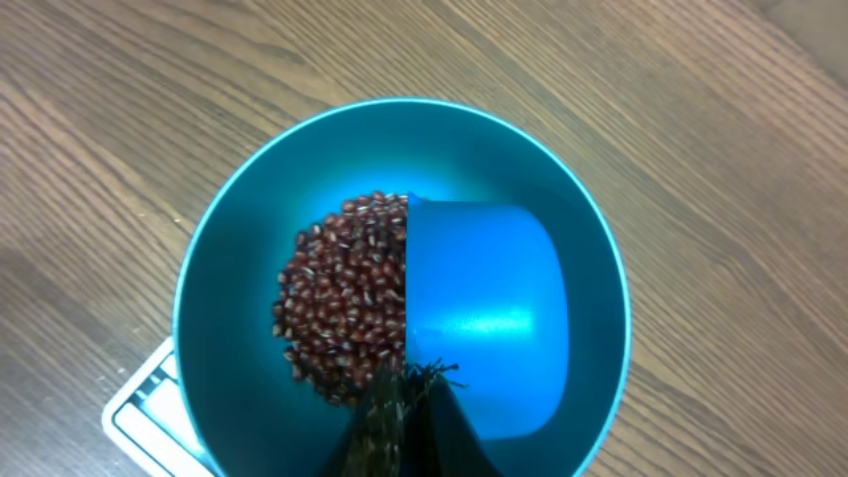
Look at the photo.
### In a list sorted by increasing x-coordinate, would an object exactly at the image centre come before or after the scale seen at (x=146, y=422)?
after

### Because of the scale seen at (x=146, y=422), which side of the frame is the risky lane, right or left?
left

